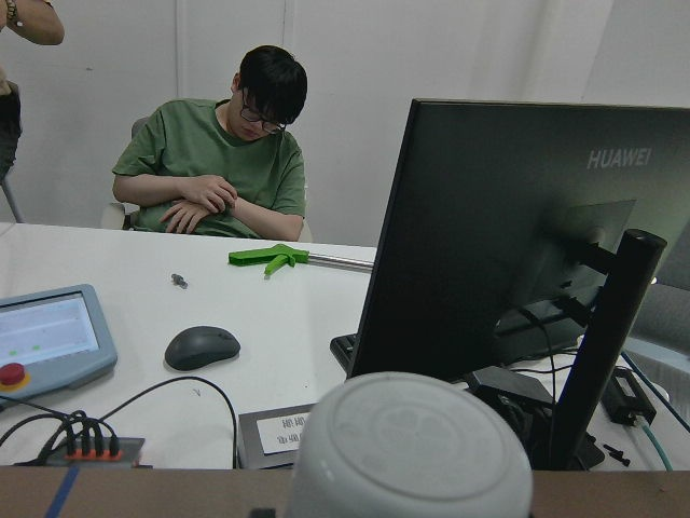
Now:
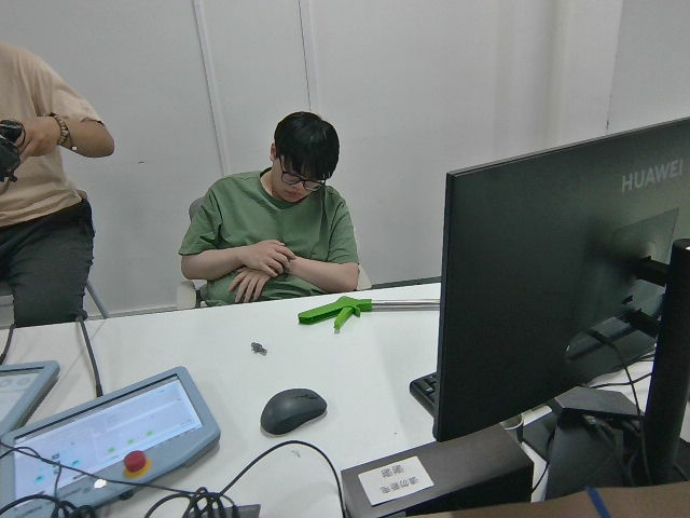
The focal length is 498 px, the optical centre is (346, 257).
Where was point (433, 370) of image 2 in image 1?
[357, 327]
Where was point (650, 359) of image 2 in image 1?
[573, 353]
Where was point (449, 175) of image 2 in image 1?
[414, 102]
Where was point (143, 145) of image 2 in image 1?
[94, 50]
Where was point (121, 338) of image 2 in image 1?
[27, 245]
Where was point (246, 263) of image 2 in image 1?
[184, 195]
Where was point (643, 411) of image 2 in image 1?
[557, 400]
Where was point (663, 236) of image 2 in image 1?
[615, 225]
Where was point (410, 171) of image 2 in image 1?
[373, 137]
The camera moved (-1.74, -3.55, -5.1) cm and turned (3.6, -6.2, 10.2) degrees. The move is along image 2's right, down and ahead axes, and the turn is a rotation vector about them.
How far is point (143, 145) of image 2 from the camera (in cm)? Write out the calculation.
Same point in image 1: (94, 50)
Lens distortion: small
Without the rotation = (94, 50) rotated by (-3.6, 6.2, -10.2) degrees = (135, 134)
Parallax in y = 134 - 145 = -11 px
Pixels from centre = 134 - 257 = -123 px
Depth = (focal length · move down - pixels from centre · move ahead) / parallax = (498 · (-3.55) - (-123) · (-5.1)) / (-11) = (-1767.9 - 627.3) / (-11) = -2395.2 / (-11) = 217.7 cm
